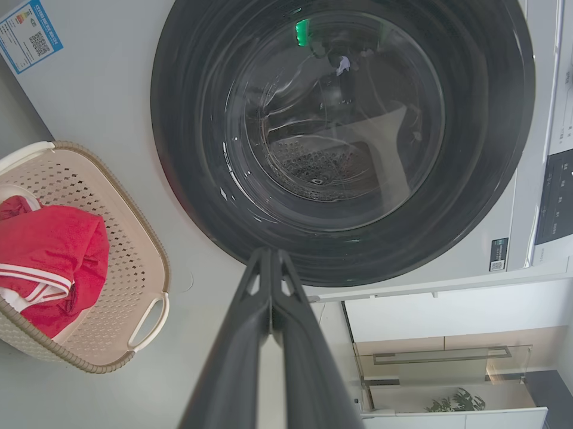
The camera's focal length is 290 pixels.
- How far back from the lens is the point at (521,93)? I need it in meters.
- Roughly 0.286 m
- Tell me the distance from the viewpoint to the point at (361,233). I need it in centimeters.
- Roughly 42.2 cm
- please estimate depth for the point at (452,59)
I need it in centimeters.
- Roughly 30.2 cm
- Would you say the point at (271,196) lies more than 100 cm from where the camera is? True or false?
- False
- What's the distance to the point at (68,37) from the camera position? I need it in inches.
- Roughly 13.6 in
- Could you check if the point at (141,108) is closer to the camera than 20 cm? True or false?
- False
